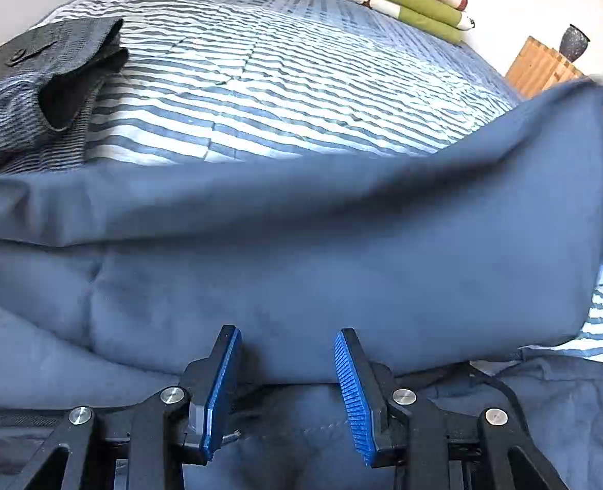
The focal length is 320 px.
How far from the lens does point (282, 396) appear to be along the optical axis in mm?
121

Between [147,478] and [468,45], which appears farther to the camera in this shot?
[468,45]

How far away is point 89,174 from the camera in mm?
128

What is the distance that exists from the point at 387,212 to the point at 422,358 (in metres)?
0.07

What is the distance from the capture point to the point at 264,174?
13.7 centimetres

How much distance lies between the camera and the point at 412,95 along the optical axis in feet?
1.33

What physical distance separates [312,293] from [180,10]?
1.792 ft

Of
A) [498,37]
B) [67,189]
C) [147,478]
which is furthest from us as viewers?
[498,37]

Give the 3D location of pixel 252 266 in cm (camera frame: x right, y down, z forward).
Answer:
(-2.2, 1.0, 14.1)

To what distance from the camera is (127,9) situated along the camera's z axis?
377mm

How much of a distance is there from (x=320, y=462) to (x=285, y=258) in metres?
0.09

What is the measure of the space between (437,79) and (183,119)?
505 millimetres

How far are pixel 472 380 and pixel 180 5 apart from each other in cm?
65.9

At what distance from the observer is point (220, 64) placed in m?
0.31

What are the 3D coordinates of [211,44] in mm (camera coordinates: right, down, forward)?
(-114, -261, 339)

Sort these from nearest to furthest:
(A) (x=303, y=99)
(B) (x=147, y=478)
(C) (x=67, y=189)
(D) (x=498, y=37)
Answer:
(B) (x=147, y=478) < (C) (x=67, y=189) < (A) (x=303, y=99) < (D) (x=498, y=37)

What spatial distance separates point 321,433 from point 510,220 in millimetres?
136

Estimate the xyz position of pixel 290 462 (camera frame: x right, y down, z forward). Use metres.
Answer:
(-0.003, 0.087, 0.105)

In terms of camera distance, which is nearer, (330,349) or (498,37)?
(330,349)

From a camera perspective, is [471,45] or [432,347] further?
[471,45]

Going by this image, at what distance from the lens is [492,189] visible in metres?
0.14

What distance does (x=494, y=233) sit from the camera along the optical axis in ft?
0.46

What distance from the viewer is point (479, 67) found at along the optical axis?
0.84 metres
